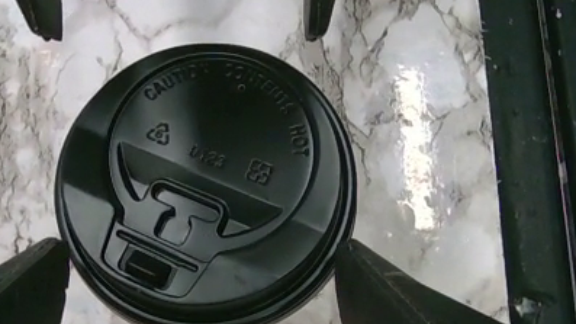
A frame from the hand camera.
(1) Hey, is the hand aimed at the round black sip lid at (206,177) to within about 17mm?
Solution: yes
